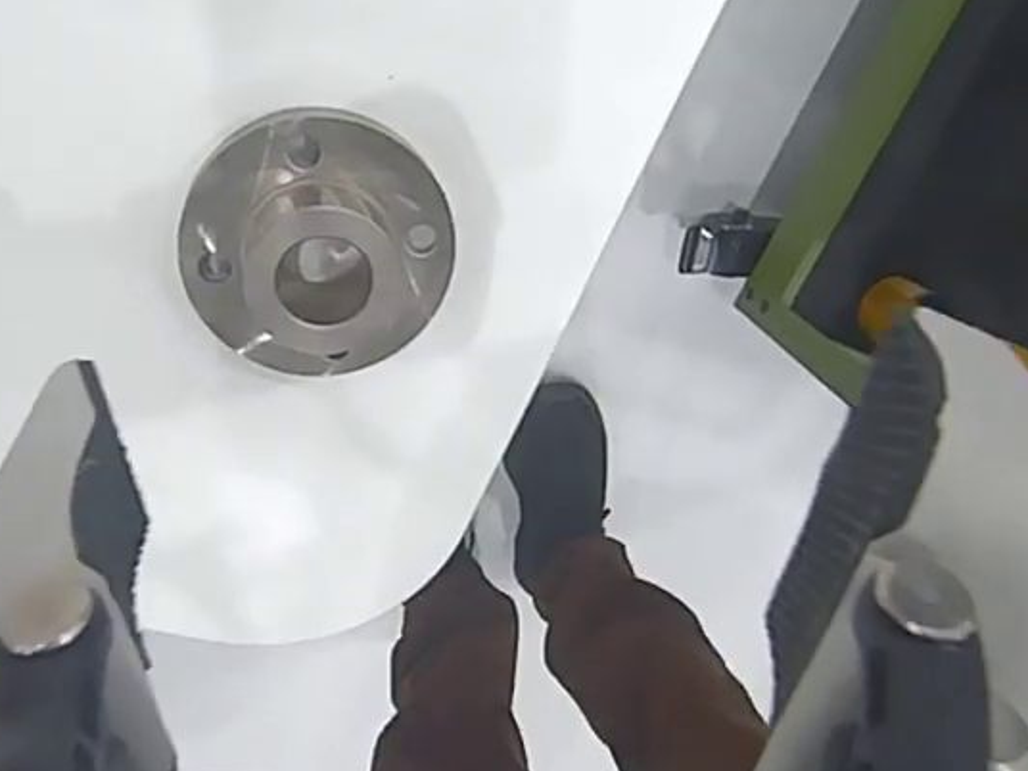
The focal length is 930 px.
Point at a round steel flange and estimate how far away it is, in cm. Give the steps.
Position in the image: (315, 240)
Endpoints: (220, 338), (409, 149)
Span in pixels = √((409 − 220)² + (338 − 149)²) = 267 px
True span ≈ 5.5 cm
Depth = focal length × true span ÷ span in pixels = 930 × 5.5 ÷ 267 = 19.2 cm
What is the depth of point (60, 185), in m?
0.180
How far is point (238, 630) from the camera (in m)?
0.239
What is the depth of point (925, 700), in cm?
7.6
